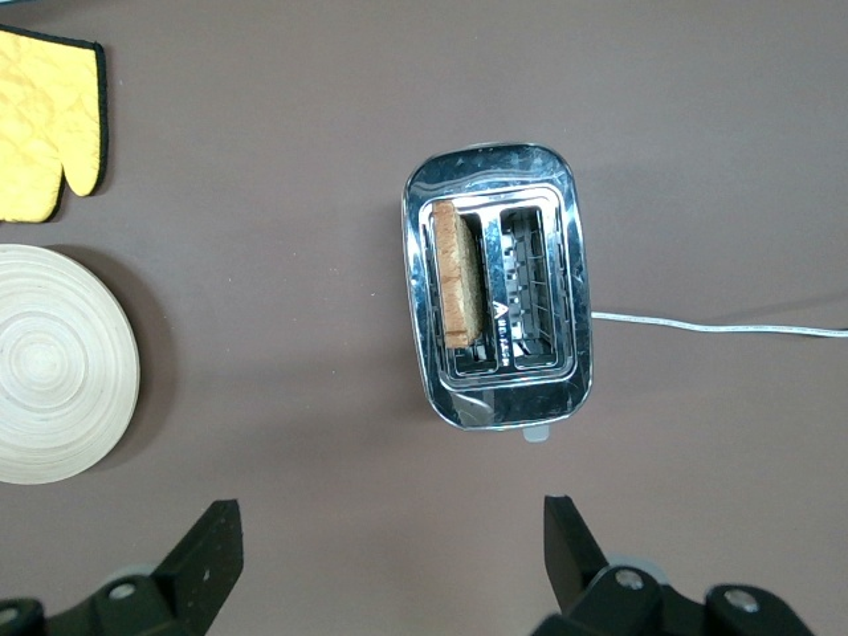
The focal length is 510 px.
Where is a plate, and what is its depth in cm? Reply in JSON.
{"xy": [69, 351], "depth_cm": 64.5}
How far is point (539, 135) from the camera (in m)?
0.598
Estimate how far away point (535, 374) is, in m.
0.444
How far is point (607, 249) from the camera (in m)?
0.606
